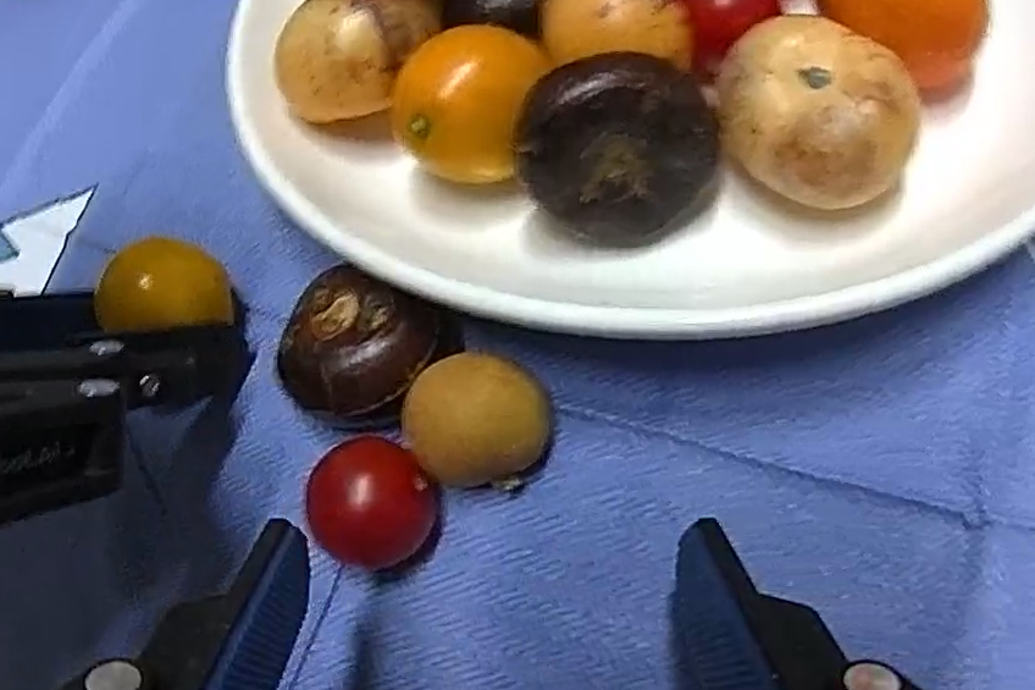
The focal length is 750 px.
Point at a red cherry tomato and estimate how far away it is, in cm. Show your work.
Position in the image: (369, 495)
Endpoints: (323, 457), (417, 551)
Apparent span = sqrt((417 - 323)**2 + (551 - 457)**2) = 133 px
Physical span ~ 2.7 cm
Depth = focal length * physical span / apparent span = 750 * 2.7 / 133 = 15.2 cm
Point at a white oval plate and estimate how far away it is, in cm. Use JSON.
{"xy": [1006, 148], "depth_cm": 13.8}
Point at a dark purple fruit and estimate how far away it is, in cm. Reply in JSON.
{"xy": [613, 137], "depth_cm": 14.0}
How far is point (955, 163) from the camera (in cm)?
14.6
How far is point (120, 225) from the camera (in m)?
0.23
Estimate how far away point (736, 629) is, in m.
0.09
